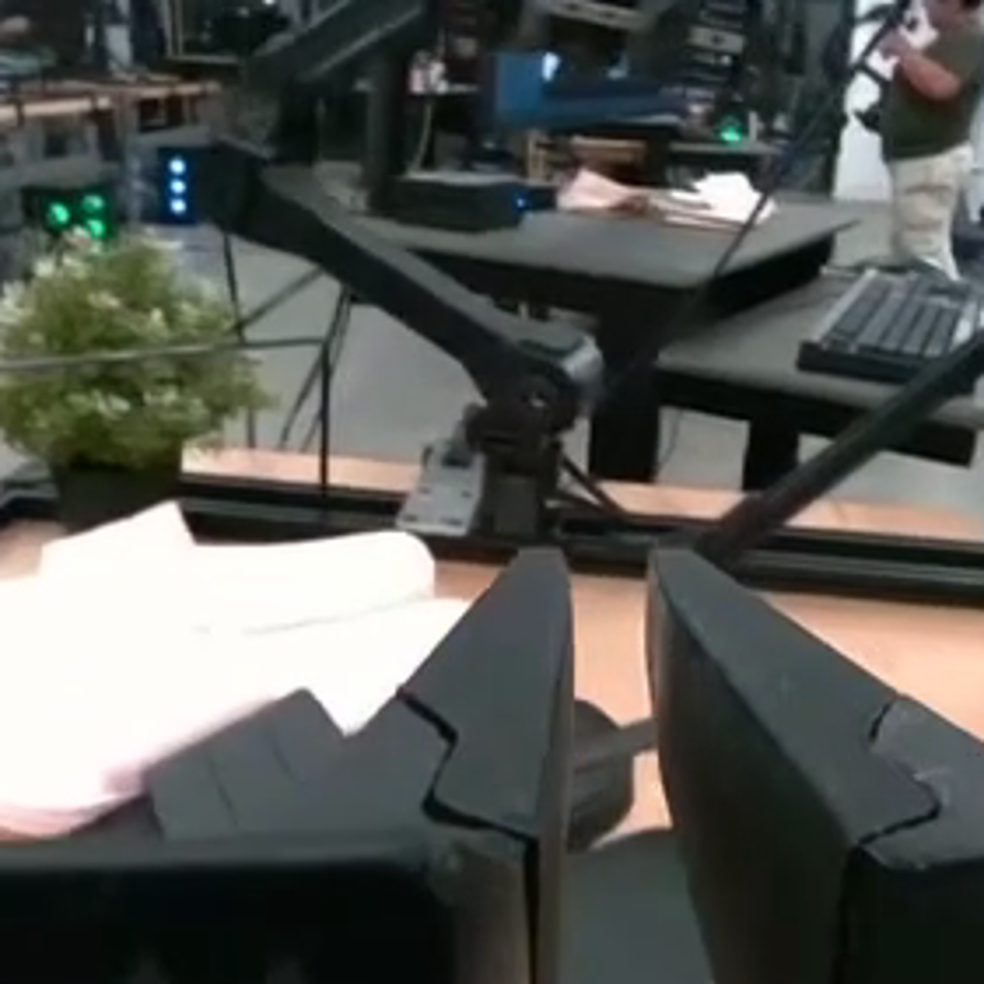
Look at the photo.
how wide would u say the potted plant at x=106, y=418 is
15.3 cm

